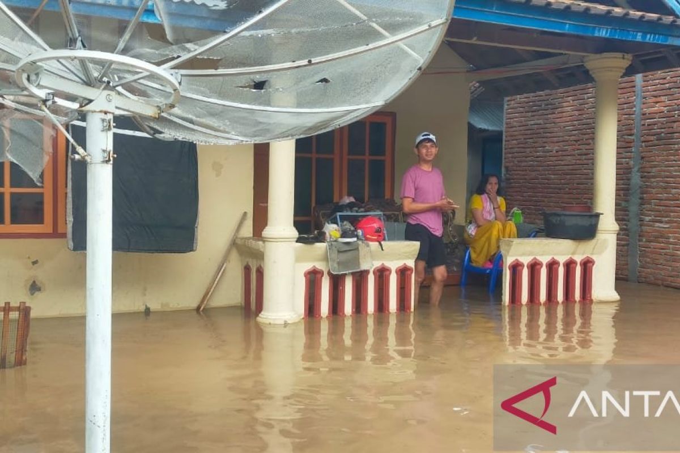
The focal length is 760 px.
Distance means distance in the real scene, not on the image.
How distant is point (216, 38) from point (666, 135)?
364 inches

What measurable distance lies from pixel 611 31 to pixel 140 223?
16.8ft

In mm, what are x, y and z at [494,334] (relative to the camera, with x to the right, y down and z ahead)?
(1422, 990, 6945)

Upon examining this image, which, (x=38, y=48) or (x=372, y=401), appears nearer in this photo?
(x=38, y=48)

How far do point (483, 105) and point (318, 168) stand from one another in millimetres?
7173

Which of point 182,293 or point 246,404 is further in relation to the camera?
point 182,293

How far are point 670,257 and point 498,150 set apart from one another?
5.48 m

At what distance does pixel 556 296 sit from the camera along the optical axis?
348 inches

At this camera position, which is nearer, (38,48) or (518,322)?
(38,48)

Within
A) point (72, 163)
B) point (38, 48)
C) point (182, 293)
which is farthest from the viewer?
point (182, 293)

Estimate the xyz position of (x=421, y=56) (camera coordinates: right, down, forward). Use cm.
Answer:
(38, -80, 357)

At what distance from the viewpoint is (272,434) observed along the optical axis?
4.12 meters

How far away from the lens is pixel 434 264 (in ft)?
25.4

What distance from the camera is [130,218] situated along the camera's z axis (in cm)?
728

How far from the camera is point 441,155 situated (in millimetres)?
10352

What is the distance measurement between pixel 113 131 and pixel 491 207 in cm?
730

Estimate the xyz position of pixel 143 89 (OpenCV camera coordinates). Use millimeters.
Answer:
(-864, -603, 3320)

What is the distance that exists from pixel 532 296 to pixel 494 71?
323cm

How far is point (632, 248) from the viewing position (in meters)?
11.3

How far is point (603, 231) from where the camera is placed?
895cm

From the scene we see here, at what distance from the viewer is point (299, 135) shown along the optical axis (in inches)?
147

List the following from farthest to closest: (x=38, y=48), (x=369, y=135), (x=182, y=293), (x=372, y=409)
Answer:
1. (x=369, y=135)
2. (x=182, y=293)
3. (x=372, y=409)
4. (x=38, y=48)

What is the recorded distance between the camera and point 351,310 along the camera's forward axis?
7.75 meters
